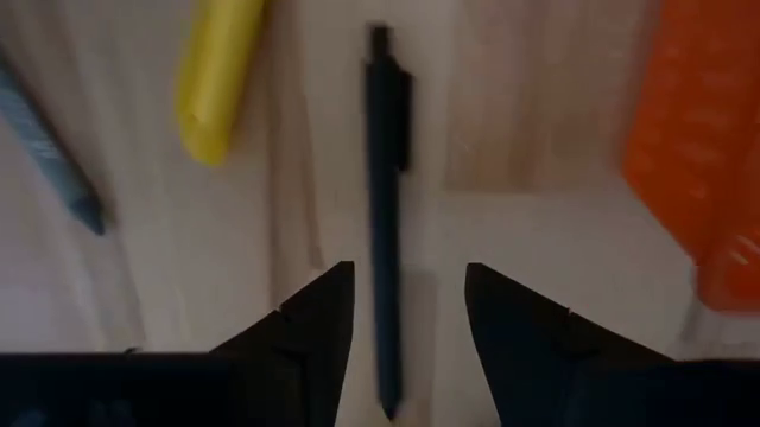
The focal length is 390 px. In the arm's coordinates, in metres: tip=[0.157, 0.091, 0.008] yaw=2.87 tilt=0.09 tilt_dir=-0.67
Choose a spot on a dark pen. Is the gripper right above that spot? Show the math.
Dark pen: at (382, 178)
Spot straight below the gripper: (417, 248)
Offset right in the image ≈ -0.011 m
Offset up in the image ≈ 0.026 m
Image right, in the arm's axes = (cos(yaw), sin(yaw)) = (cos(2.87), sin(2.87)) = (-0.963, 0.268)
Image up, in the arm's axes = (-sin(yaw), cos(yaw)) = (-0.268, -0.963)
Move = offset right × image right + offset up × image up = -0.011 × (-0.963, 0.268) + 0.026 × (-0.268, -0.963) = (0.004, -0.028) m
Goal = tip + move = (0.157, 0.091) + (0.004, -0.028) = (0.161, 0.063) m
Length of the move = √(0.004² + (-0.028)²) = 0.028 m
Lined up (within 0.02 m)? 0.028 ≥ 0.02, so no
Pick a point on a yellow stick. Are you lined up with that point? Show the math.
Yellow stick: at (219, 77)
Spot straight below the gripper: (417, 248)
Offset right in the image ≈ -0.056 m
Offset up in the image ≈ 0.057 m
Image right, in the arm's axes = (cos(yaw), sin(yaw)) = (cos(2.87), sin(2.87)) = (-0.963, 0.268)
Image up, in the arm's axes = (-sin(yaw), cos(yaw)) = (-0.268, -0.963)
Move = offset right × image right + offset up × image up = -0.056 × (-0.963, 0.268) + 0.057 × (-0.268, -0.963) = (0.039, -0.070) m
Goal = tip + move = (0.157, 0.091) + (0.039, -0.070) = (0.196, 0.021) m
Length of the move = √(0.039² + (-0.070)²) = 0.080 m
Lined up (within 0.02 m)? 0.080 ≥ 0.02, so no
